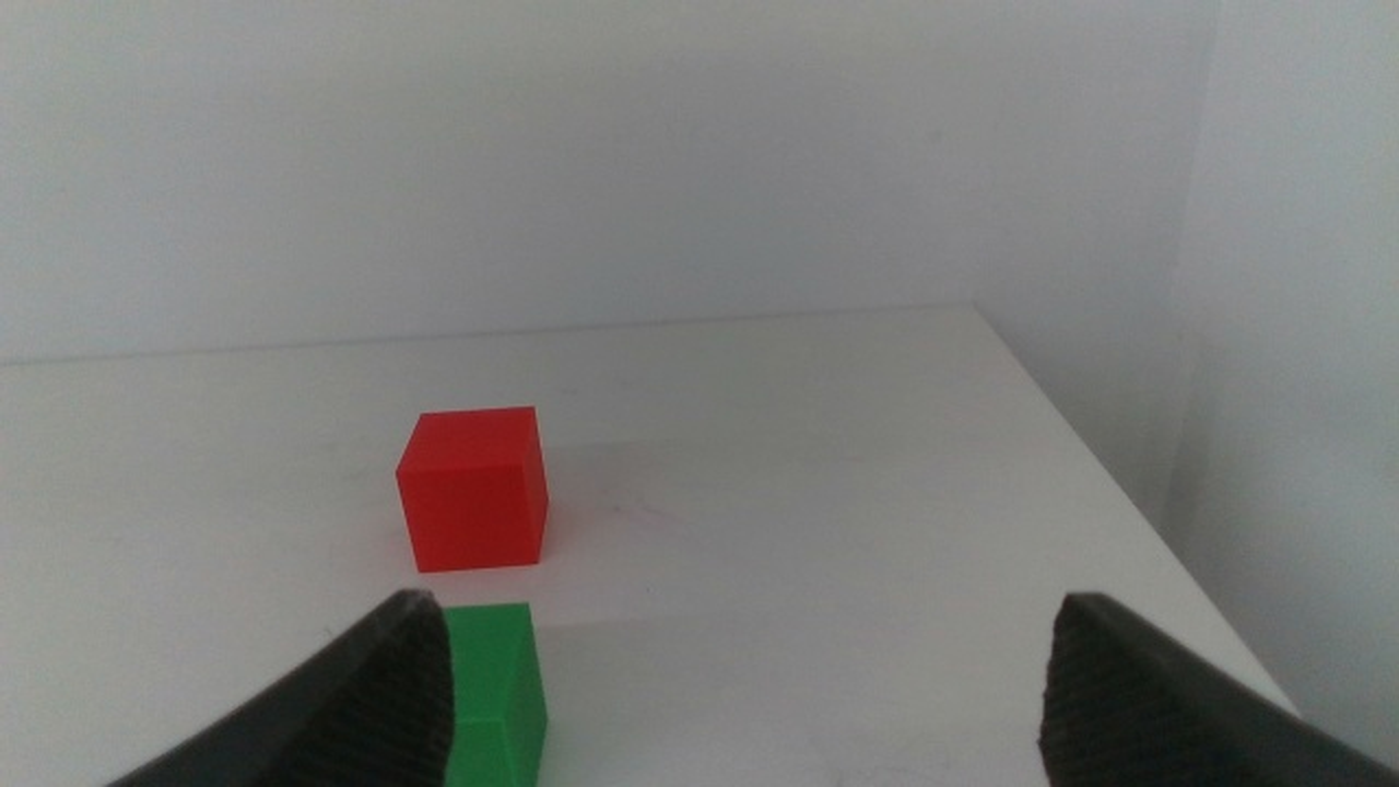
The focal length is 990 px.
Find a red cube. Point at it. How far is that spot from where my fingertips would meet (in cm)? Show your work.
Where the fingertips would meet: at (755, 656), depth ≈ 11.9 cm
Red cube: at (473, 492), depth ≈ 40.7 cm
Forward = object depth - fingertip depth = 40.7 - 11.9 = 28.8 cm
Right of the fingertips ≈ -10.0 cm
Down from the fingertips ≈ 0.9 cm
Total distance = √(forward² + right² + down²) = √(28.8² + (-10.0)² + 0.9²) = 30.5 cm
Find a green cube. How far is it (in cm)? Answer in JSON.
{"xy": [503, 718], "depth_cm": 28.1}
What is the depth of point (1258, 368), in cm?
58.8
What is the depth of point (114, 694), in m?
0.360
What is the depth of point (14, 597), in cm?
40.9
